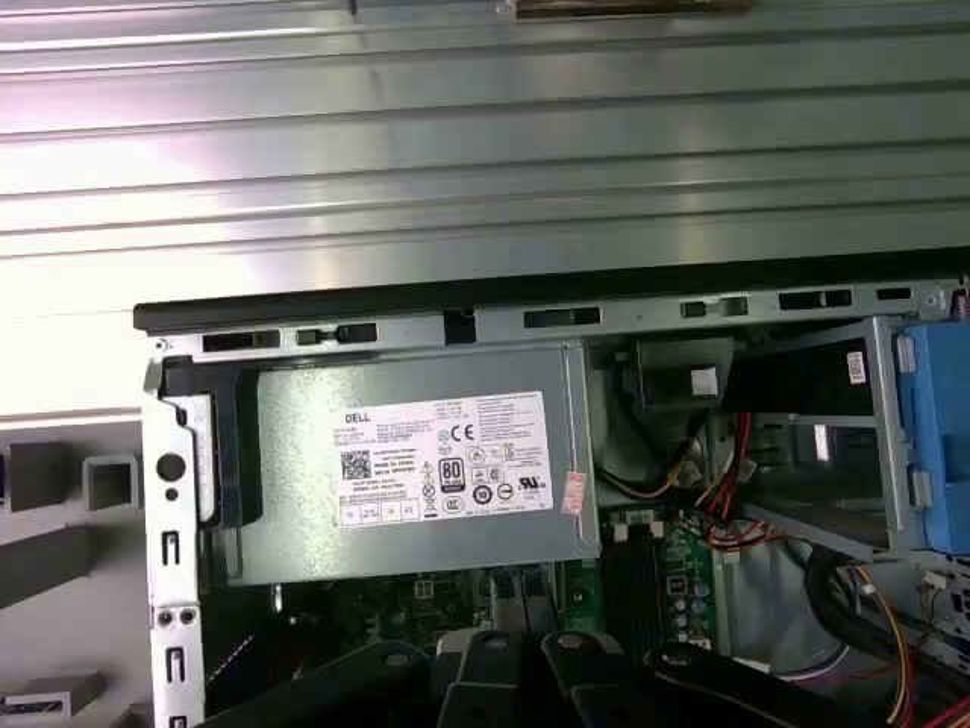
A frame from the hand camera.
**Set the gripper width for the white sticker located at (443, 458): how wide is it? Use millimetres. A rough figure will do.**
42 mm

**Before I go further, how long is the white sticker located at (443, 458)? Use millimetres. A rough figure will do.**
77 mm

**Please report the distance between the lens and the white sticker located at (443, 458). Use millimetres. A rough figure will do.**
215 mm

